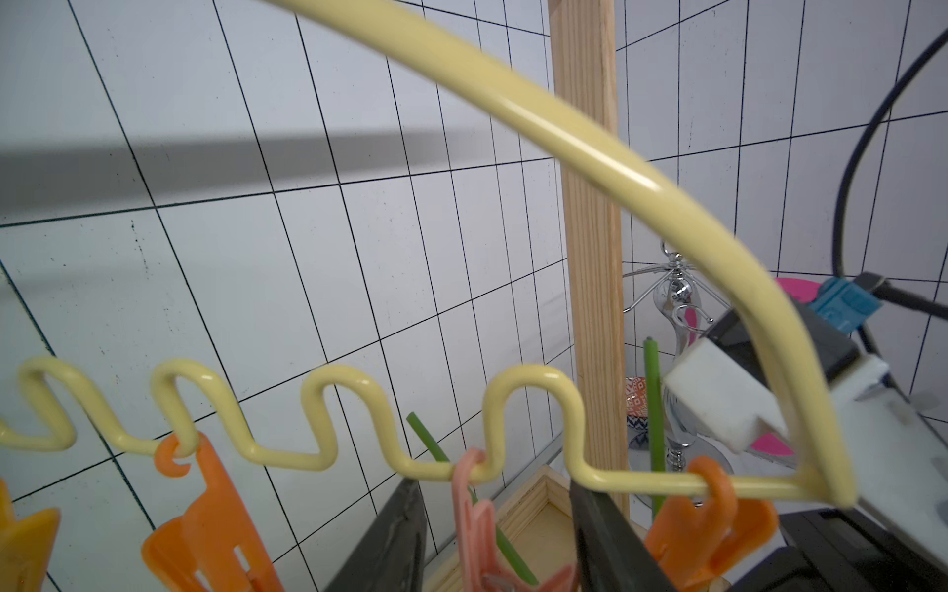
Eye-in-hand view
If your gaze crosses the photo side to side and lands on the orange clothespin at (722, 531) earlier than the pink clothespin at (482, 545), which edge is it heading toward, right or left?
left

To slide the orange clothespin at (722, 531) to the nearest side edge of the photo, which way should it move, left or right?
right

